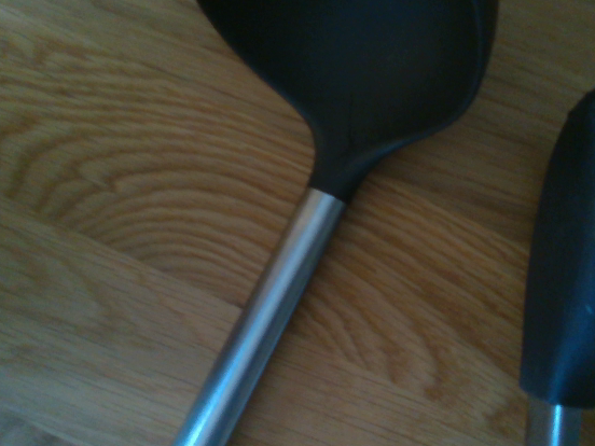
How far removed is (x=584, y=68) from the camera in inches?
7.53

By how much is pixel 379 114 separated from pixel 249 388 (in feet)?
0.259

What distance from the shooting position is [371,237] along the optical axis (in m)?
0.184

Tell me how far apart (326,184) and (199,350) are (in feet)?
0.188

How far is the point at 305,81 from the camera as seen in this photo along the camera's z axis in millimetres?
180

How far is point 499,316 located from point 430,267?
2.3 cm

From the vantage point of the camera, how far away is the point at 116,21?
19.1 centimetres

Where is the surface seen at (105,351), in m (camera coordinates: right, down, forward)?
(-0.052, 0.035, 0.180)

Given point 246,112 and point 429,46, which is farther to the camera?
point 246,112

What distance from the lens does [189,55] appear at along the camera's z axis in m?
0.190

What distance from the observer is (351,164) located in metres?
0.175

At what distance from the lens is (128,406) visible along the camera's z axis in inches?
7.03

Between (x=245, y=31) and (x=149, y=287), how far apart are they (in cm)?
7.5

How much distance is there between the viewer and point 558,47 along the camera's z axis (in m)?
0.192

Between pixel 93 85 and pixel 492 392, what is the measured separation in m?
0.141

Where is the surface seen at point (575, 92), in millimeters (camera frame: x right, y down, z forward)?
(81, -38, 190)

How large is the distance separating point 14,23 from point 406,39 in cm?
11.3

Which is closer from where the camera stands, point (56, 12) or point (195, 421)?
point (195, 421)

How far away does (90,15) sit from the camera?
0.627 ft

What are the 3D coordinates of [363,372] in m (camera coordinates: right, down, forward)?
(0.018, 0.041, 0.180)
